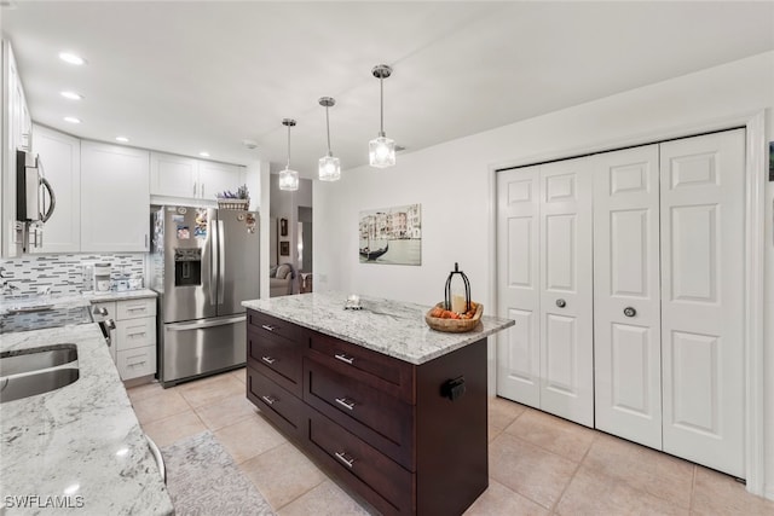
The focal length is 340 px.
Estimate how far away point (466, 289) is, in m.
1.83
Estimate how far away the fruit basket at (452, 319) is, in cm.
170.6
